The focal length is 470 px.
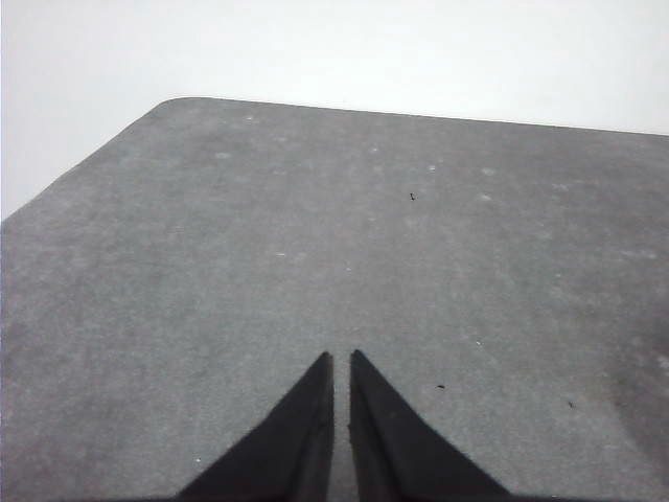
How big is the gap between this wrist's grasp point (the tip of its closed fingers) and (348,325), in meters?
0.191

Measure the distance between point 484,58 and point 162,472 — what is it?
2.146ft

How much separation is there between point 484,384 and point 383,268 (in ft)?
0.412

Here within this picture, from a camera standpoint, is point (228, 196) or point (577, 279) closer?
point (577, 279)

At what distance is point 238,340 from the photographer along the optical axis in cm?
29.7

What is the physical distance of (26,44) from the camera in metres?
0.667

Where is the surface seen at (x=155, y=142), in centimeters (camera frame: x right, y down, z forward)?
(-22.3, -13.0, 56.8)

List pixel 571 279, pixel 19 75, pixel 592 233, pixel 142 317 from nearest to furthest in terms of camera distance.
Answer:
1. pixel 142 317
2. pixel 571 279
3. pixel 592 233
4. pixel 19 75

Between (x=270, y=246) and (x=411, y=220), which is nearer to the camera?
(x=270, y=246)

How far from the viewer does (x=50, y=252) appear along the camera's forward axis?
0.367 meters

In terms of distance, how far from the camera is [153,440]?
0.772ft

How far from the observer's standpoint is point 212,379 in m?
0.270

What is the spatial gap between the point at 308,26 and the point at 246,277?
45.5 centimetres

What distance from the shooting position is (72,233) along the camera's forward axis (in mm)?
391

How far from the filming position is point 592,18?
25.05 inches

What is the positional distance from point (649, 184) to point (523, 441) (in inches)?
17.03

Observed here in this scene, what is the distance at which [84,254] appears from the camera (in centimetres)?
36.7

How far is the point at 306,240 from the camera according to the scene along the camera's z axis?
15.80 inches

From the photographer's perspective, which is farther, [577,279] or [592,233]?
[592,233]

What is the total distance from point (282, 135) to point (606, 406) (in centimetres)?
47.5

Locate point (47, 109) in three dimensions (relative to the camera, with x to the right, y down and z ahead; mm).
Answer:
(-440, -213, 712)

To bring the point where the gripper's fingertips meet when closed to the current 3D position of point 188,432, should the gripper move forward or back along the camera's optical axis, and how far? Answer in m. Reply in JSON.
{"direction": "forward", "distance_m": 0.117}

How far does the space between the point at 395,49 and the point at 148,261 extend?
483mm

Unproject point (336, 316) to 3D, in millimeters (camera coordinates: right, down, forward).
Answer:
(-4, 44, 321)

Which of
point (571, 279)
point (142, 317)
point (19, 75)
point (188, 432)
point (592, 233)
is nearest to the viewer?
point (188, 432)

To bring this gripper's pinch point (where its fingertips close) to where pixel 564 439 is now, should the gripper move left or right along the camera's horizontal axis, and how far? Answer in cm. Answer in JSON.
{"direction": "right", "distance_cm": 11.5}

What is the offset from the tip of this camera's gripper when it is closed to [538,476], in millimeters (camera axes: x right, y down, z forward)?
(94, 79, 108)
